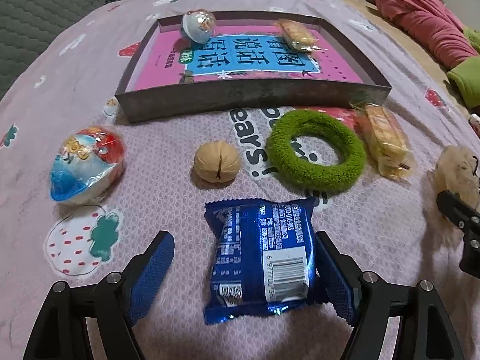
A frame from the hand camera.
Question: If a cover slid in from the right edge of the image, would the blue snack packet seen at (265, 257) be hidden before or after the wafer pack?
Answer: after

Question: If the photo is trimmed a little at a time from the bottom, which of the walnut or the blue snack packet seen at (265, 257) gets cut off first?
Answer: the blue snack packet

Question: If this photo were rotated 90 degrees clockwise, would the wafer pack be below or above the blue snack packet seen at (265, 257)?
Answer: below

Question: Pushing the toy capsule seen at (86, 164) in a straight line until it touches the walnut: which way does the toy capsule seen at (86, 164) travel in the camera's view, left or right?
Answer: right

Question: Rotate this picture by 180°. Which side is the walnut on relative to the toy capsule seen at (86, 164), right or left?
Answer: left

